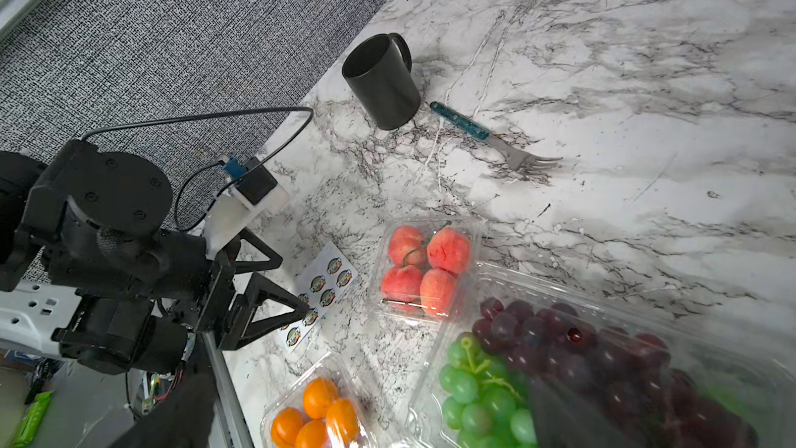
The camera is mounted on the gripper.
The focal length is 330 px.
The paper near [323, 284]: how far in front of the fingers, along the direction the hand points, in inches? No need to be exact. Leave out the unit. 11
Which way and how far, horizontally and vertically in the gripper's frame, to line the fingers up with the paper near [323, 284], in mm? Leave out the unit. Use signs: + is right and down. [-66, 182]
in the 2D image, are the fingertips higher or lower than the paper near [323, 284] lower
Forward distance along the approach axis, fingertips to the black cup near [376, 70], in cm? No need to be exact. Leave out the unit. 40
